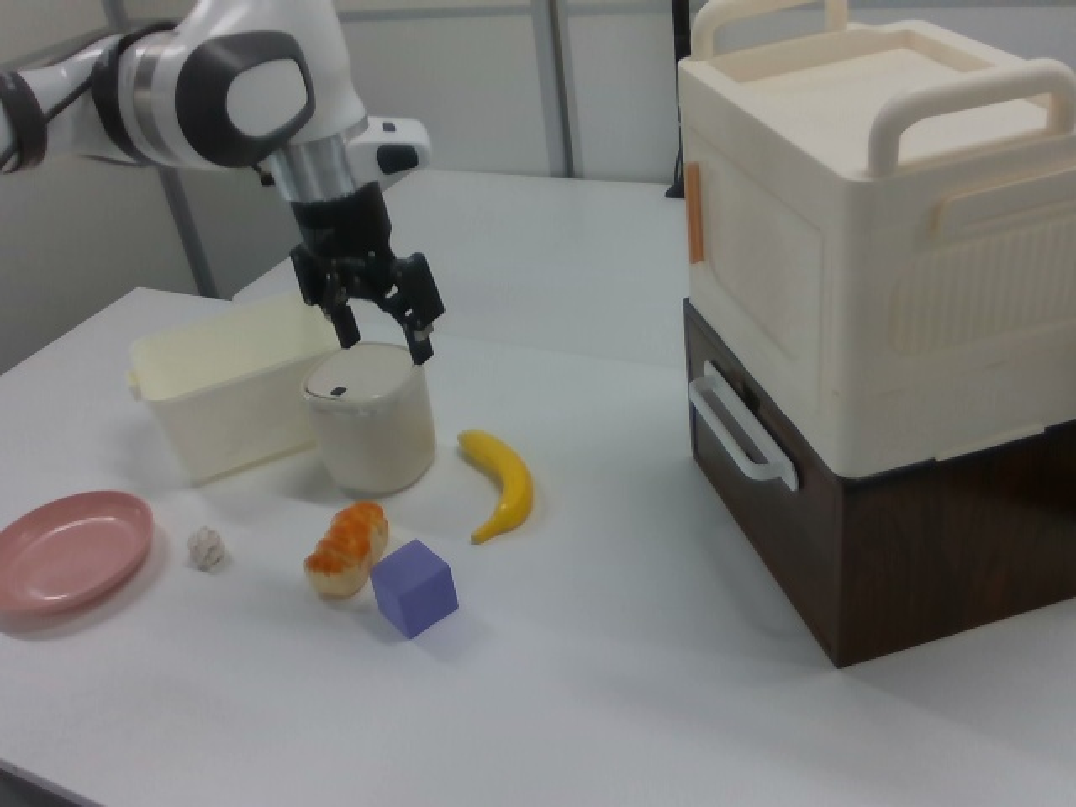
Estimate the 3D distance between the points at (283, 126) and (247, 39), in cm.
6.2
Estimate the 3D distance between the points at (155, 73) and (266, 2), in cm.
9.5
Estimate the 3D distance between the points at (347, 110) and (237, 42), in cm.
11.0
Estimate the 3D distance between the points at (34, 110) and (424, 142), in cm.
27.9
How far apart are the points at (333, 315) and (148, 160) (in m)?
0.236
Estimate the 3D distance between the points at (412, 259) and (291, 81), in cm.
17.9
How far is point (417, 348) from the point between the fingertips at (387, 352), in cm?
5.2
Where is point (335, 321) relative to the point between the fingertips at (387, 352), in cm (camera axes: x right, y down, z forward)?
-4.8, -2.8, 0.1
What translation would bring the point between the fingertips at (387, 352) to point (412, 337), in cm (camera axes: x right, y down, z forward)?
2.9, -1.1, -4.9
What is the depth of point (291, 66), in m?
0.724
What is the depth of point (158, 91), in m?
0.689
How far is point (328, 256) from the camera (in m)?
0.845
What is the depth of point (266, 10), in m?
0.722
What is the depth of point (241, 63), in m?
0.692
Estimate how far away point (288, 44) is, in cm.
72.7
